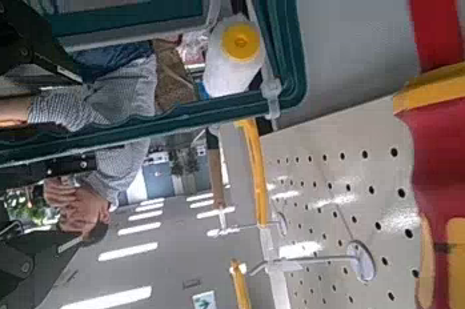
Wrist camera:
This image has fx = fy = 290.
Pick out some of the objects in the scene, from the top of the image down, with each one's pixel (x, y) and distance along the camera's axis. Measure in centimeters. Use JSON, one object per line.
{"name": "white bottle with yellow cap", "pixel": [236, 51], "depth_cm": 19.9}
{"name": "ceiling light", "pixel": [153, 225], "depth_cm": 405.5}
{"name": "white metal display hook", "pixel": [357, 255], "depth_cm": 25.8}
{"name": "ceiling light", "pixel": [107, 256], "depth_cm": 380.1}

